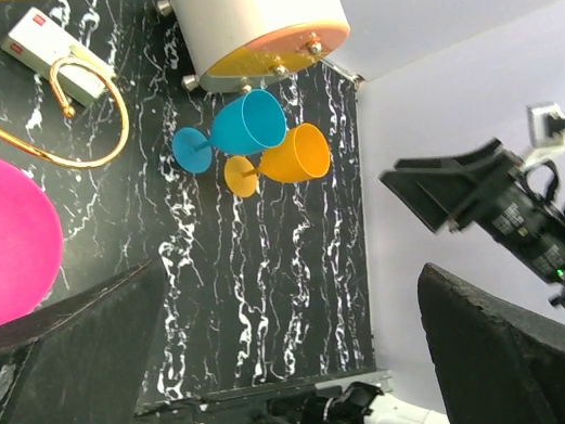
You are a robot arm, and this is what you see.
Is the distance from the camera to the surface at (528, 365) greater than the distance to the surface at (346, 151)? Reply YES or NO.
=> NO.
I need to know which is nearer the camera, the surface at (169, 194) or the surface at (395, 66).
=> The surface at (169, 194).
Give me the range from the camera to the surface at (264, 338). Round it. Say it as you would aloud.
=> Twenty-eight inches.
